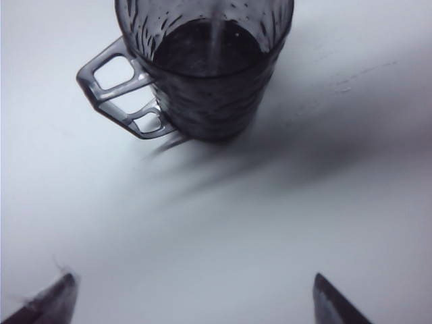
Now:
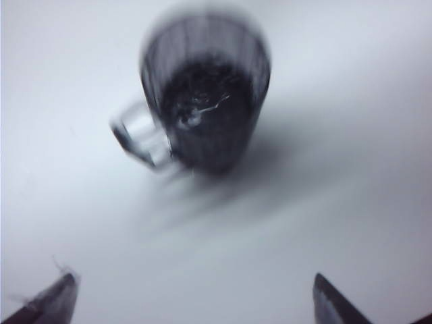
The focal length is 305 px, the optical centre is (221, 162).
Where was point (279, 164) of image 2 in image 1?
[292, 134]
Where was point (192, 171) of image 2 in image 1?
[188, 142]
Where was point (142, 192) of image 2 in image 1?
[128, 164]
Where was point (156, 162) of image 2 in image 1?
[142, 130]
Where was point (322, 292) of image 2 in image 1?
on the gripper
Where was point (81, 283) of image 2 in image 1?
on the gripper
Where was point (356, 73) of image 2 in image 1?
[389, 27]
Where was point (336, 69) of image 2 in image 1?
[365, 21]
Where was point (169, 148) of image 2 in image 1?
[160, 111]
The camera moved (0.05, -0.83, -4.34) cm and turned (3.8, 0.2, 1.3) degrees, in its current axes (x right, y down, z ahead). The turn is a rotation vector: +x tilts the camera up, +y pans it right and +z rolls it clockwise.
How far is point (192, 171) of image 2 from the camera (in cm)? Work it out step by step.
Same point in image 1: (188, 142)
Lens distortion: small
Corrected for the turn = (188, 142) rotated by (-3.8, -0.2, -1.3) degrees = (187, 163)
Parallax in y = 163 - 171 = -8 px, too small to triangulate
Depth: about 26.9 cm
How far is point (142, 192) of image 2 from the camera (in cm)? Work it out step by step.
Same point in image 1: (128, 164)
Lens distortion: small
Corrected for the turn = (128, 164) rotated by (-3.8, -0.2, -1.3) degrees = (127, 186)
Parallax in x = 127 - 142 = -15 px
Pixels from centre = 127 - 221 = -94 px
Depth = (focal length * move right - pixels from centre * move ahead) / parallax = (305 * 0.05 - (-94) * (-4.34)) / (-15) = (15.25 - 407.96) / (-15) = -392.71 / (-15) = 26.2 cm
